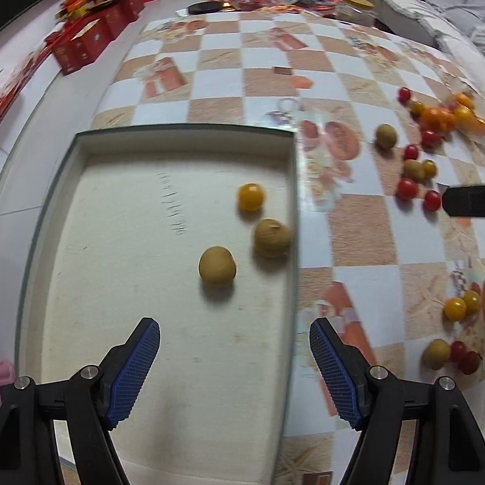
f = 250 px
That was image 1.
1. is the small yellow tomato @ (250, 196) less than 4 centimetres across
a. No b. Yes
b
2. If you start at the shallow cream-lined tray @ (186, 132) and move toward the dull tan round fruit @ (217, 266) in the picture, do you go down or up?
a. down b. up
a
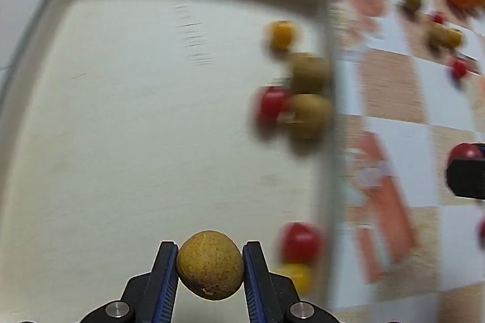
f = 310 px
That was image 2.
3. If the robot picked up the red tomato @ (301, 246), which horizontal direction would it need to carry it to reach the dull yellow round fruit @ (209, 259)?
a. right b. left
b
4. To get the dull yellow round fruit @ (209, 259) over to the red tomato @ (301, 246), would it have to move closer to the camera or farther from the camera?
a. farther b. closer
a
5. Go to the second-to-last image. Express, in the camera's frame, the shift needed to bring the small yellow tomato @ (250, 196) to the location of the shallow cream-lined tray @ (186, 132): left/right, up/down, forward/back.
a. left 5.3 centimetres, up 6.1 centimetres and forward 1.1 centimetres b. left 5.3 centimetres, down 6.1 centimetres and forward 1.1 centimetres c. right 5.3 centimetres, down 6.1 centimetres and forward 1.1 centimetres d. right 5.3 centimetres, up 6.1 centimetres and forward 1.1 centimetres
a
